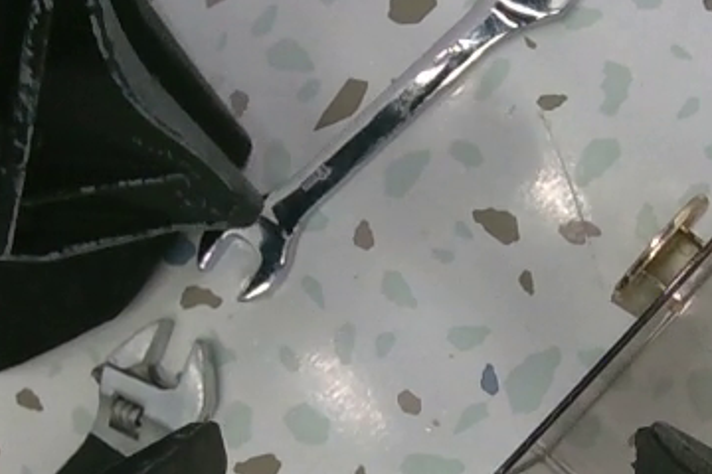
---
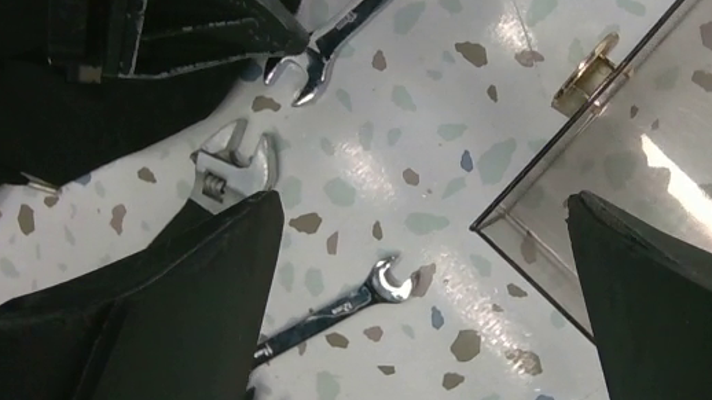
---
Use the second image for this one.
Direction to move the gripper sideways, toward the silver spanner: left.
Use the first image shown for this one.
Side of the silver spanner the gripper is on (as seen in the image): right
